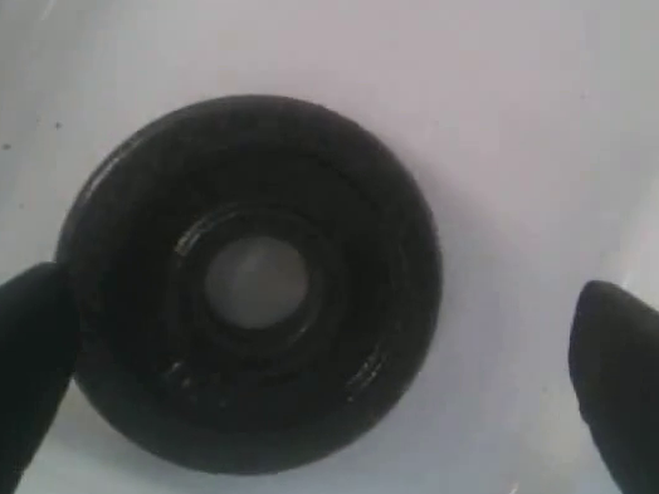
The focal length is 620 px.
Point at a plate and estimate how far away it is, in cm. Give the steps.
Pixel: (252, 288)
Edge pixels: (224, 98), (281, 471)
Span in the image = sqrt((281 - 224)^2 + (471 - 98)^2) = 377 px
Real span ≈ 8.7 cm
Distance = focal length * real span / span in the image = 620 * 8.7 / 377 = 14.3 cm
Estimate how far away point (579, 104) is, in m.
0.170
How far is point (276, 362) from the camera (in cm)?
14.6
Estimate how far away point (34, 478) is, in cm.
14.6
